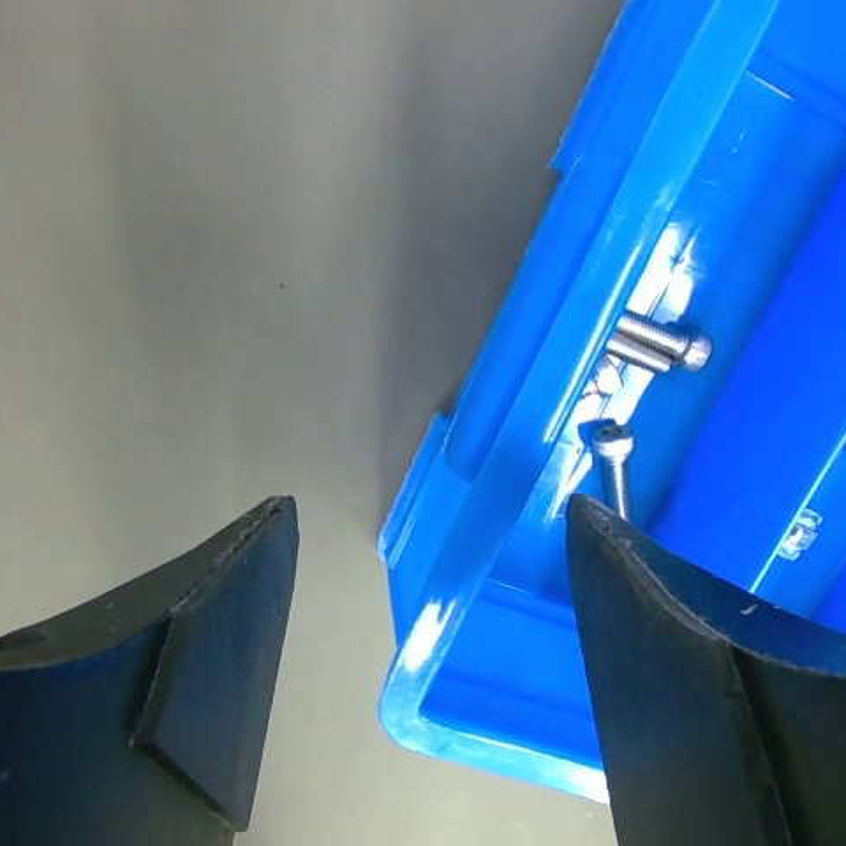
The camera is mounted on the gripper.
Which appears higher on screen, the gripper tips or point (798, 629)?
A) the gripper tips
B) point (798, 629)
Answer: A
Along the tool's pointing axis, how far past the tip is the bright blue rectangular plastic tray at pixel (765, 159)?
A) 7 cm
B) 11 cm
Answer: B
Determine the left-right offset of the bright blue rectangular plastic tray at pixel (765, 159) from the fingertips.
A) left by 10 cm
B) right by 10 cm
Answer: B
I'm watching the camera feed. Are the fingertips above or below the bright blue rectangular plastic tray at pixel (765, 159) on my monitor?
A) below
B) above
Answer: A
